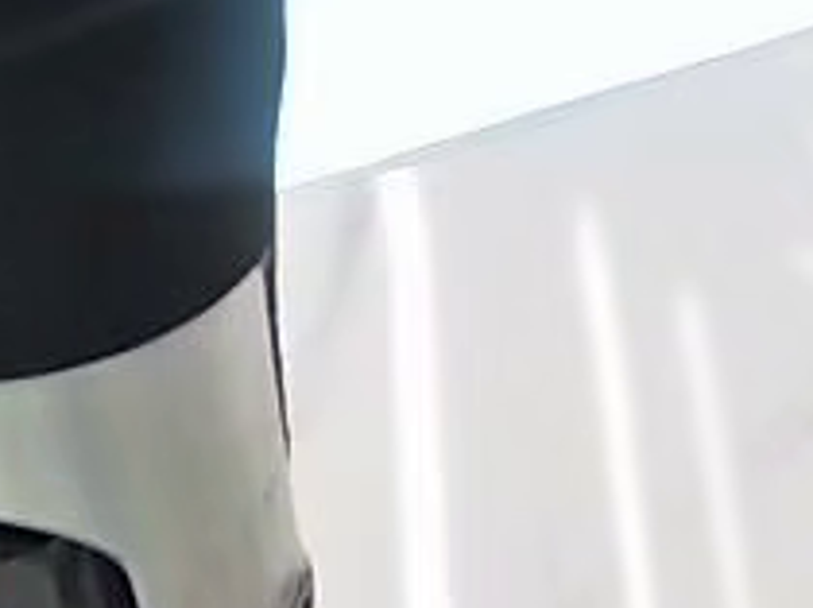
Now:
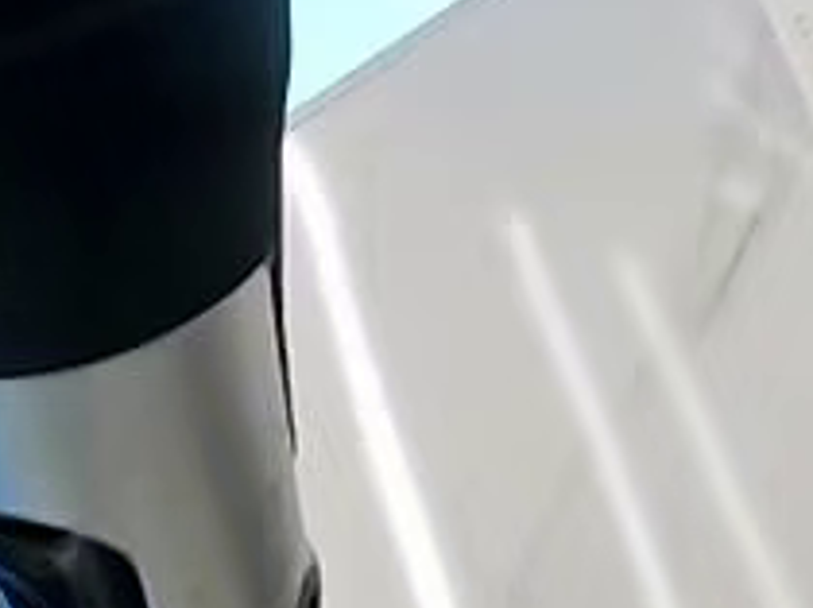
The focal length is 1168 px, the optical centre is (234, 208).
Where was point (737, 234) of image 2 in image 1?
out of view
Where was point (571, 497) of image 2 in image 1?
[649, 550]
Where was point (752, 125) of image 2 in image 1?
out of view
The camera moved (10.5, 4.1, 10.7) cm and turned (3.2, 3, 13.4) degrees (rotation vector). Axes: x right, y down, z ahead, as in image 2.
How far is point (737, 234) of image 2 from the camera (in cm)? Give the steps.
Match in image 1: out of view, so can't triangulate
Depth by eye: about 81.8 cm
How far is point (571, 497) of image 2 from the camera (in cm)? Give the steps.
Match in image 1: (649, 550)
Lens distortion: small
With the camera's turn undone = (649, 550) rotated by (-3.2, -3, -13.4) degrees = (662, 515)
Disparity in x = 662 - 571 = 91 px
Pixels from centre = 662 - 234 = 428 px
Depth = (focal length * move right - pixels from centre * move ahead) / disparity = (1168 * 10.5 - 428 * 10.7) / 91 = (12264 - 4579.6) / 91 = 7684.4 / 91 = 84.4 cm
